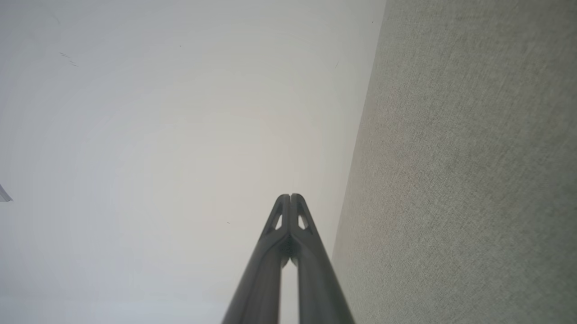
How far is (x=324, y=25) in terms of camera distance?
46.7cm

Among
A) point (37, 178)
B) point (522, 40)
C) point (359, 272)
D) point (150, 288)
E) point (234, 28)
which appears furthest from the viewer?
point (150, 288)

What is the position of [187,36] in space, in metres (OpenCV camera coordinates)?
(-0.216, -0.274, 0.474)

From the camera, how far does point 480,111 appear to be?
0.138 metres

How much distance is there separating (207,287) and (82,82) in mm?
768

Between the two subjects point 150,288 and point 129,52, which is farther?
point 150,288

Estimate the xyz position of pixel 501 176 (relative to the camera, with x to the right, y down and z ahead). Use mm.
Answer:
(122, 7, 124)

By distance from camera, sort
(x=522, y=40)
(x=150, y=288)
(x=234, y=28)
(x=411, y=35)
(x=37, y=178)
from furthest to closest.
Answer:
(x=150, y=288)
(x=37, y=178)
(x=234, y=28)
(x=411, y=35)
(x=522, y=40)

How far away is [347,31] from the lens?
472 mm

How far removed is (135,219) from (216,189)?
28.6cm

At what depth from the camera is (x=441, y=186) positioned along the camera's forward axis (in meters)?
0.170

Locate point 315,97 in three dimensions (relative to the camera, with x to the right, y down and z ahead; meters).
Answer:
(0.067, -0.159, 0.540)

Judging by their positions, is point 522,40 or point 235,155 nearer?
point 522,40

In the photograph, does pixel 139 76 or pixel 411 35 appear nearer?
pixel 411 35

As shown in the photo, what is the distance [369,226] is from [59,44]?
28.17 inches

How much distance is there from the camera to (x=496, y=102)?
127 millimetres

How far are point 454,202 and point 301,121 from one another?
43.8 centimetres

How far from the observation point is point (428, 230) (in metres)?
0.185

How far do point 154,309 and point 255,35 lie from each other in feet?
3.570

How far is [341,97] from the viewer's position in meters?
0.541

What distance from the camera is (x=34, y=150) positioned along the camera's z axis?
0.562 m

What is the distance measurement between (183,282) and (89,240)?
343 millimetres

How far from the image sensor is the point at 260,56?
0.496 metres
